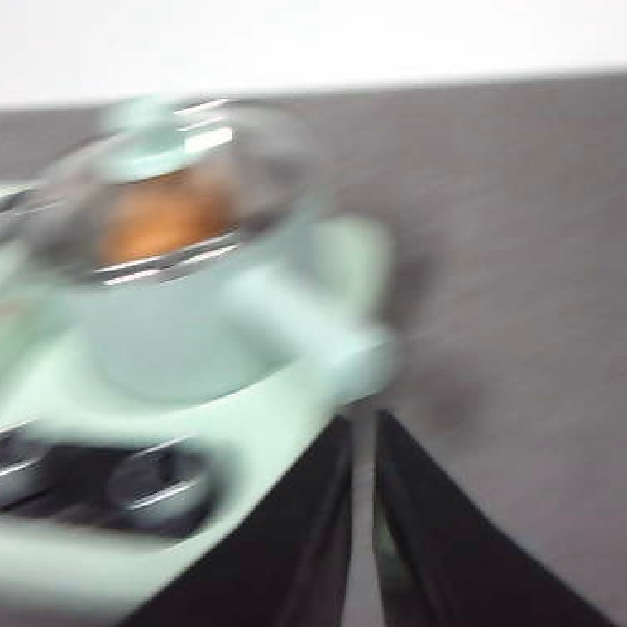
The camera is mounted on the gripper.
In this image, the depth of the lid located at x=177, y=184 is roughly 38.2 cm.
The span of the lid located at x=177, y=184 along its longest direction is 15.0 cm.
